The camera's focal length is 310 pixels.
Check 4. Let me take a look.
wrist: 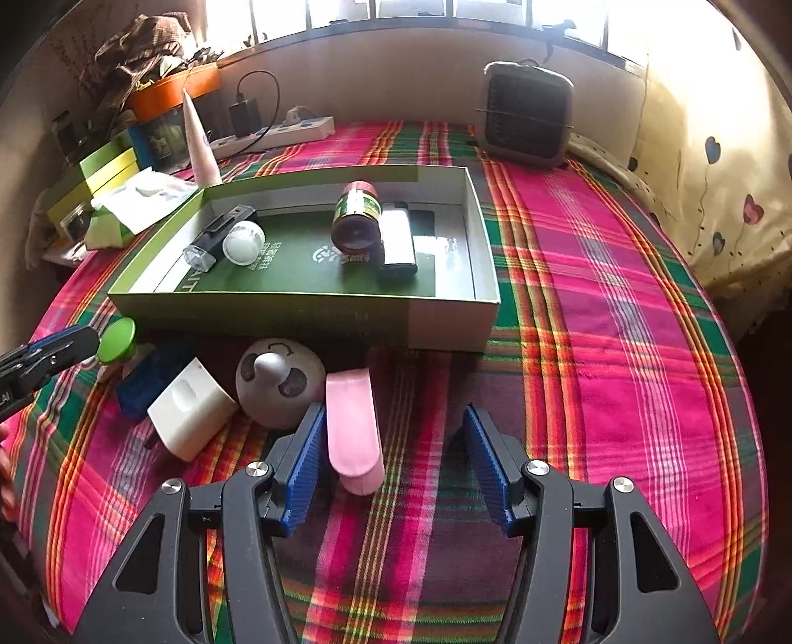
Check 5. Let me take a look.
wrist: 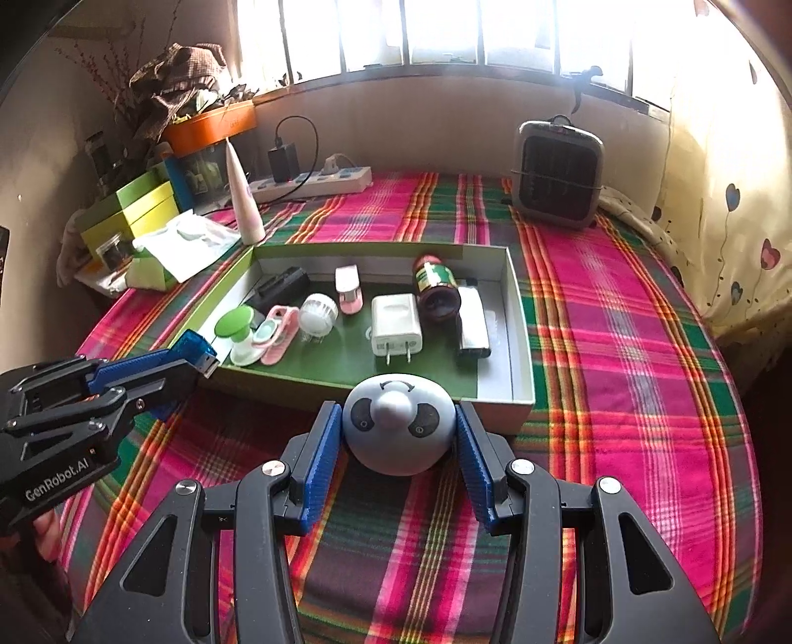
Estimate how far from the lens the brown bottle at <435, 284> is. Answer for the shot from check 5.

8 inches from the camera.

